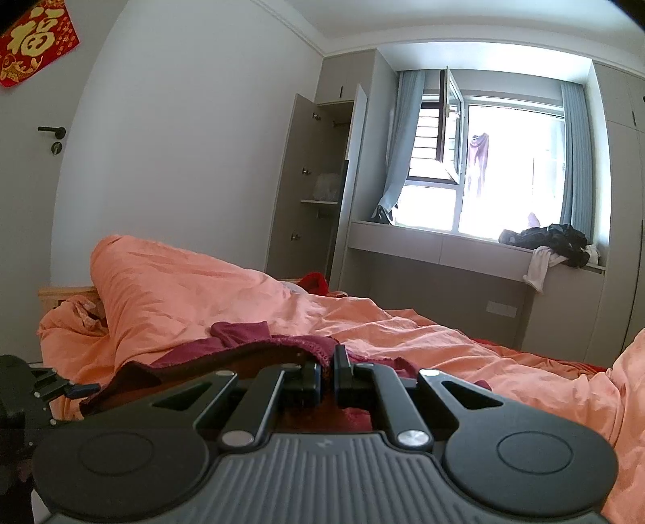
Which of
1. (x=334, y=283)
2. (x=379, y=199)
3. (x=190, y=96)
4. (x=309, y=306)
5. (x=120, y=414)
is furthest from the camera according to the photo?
(x=379, y=199)

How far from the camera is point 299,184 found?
231.3 cm

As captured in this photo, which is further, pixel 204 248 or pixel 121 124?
pixel 204 248

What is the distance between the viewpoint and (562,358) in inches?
53.03

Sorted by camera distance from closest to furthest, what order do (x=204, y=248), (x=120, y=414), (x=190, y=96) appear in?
(x=120, y=414) → (x=190, y=96) → (x=204, y=248)

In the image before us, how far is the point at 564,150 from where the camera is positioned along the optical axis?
176.6 cm

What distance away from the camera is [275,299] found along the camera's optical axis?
3.196ft

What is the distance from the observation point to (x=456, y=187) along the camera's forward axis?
89.20 inches

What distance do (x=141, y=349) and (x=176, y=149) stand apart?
4.734 feet

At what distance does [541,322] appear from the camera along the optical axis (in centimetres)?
142.8

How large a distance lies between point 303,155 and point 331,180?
0.313 m

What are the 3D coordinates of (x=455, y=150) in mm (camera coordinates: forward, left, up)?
(2186, -1095, 1116)

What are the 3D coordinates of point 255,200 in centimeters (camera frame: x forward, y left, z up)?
(201.2, 49.3, 57.4)

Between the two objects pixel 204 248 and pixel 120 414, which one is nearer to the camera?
pixel 120 414

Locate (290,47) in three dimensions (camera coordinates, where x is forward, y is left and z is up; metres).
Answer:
(1.822, 0.275, 1.860)

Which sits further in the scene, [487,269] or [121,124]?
[487,269]

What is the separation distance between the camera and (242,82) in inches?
63.76

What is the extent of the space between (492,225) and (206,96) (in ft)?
7.883

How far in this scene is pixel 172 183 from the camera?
147.4cm

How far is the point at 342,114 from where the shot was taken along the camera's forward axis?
90.01 inches

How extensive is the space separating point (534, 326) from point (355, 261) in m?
1.351

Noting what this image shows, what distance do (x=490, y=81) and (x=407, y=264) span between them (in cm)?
185.1

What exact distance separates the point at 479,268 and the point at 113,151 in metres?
2.155
